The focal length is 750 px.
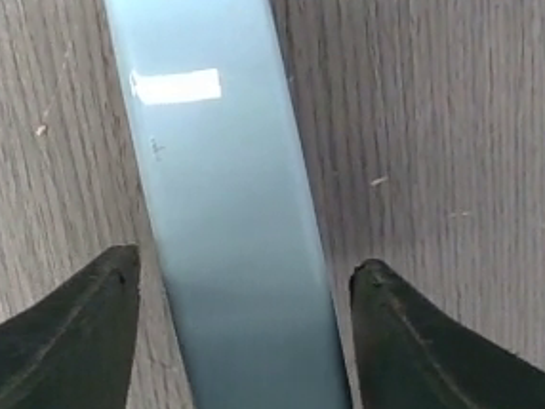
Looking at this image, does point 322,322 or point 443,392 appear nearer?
point 443,392

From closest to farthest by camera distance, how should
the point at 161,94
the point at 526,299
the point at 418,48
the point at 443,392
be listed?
the point at 443,392 → the point at 161,94 → the point at 418,48 → the point at 526,299

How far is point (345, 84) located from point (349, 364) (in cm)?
6.9

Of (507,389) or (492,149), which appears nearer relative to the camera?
(507,389)

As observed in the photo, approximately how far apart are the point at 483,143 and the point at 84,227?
0.317 ft

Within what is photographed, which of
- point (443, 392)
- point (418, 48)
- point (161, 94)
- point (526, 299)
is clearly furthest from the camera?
point (526, 299)

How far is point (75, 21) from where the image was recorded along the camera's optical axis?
16.0cm

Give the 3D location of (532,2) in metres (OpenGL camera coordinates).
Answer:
(0.060, 0.046, -0.170)

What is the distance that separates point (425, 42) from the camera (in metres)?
0.170

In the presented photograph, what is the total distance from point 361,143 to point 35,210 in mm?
78

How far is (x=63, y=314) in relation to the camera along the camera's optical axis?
0.106 m

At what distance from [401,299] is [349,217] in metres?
0.067

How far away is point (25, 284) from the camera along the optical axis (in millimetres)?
178

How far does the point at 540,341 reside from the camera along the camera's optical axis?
0.199 meters

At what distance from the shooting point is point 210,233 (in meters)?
0.124

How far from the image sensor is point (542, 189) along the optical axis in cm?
18.5

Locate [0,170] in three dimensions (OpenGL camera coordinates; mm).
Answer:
(-62, 8, -168)

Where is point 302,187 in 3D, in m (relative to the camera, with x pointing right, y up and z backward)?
(0.005, 0.003, -0.125)

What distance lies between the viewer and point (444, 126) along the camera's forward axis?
0.177m

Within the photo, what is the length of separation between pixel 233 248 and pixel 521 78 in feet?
0.297

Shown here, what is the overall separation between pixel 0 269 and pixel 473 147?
11.6 cm

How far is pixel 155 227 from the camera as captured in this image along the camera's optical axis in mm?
124

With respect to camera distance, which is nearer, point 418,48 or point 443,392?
point 443,392
